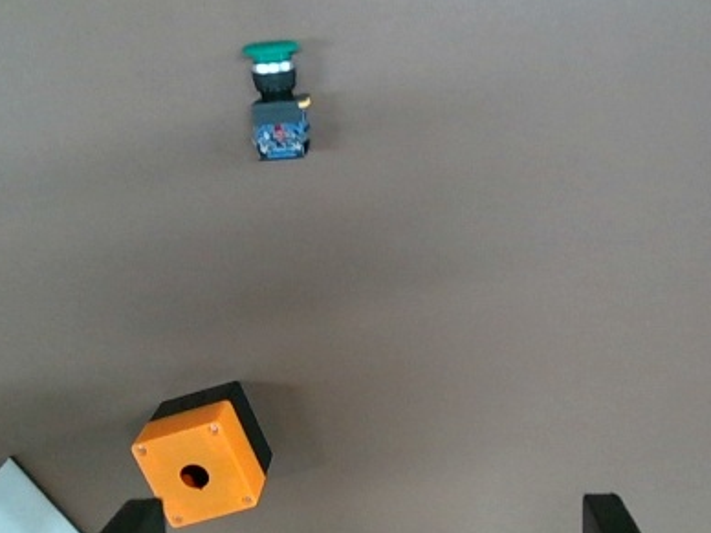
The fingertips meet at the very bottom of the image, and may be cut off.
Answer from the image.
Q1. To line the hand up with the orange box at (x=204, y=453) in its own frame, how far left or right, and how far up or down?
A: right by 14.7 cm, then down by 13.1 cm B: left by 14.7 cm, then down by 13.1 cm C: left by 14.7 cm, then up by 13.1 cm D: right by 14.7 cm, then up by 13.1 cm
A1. B

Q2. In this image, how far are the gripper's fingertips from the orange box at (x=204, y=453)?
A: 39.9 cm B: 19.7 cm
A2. A

